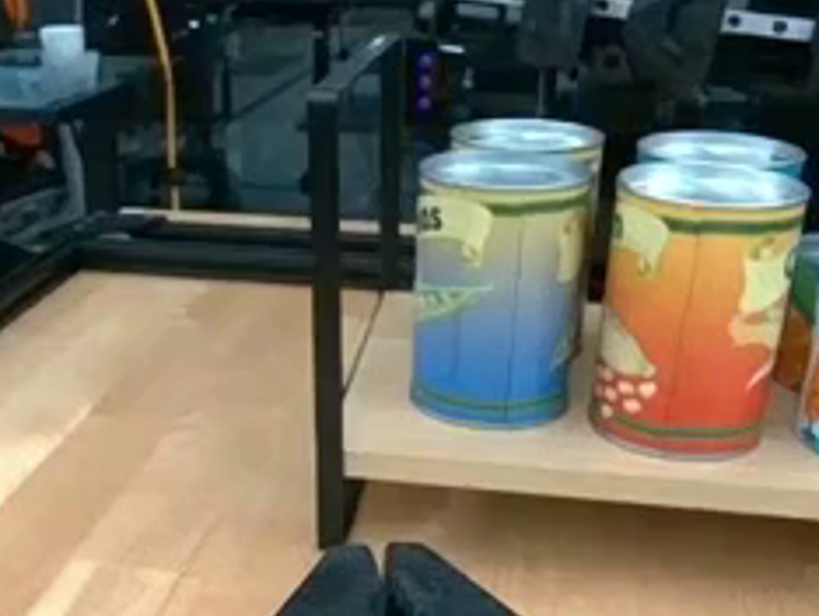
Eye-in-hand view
1. If the camera had to face the salmon can located at [701, 218] squarely, which way would it rotate, left or right?
right
2. To drag the salmon can located at [701, 218] away from the blue patterned can located at [502, 201], should I pull it rightward in the picture?
yes
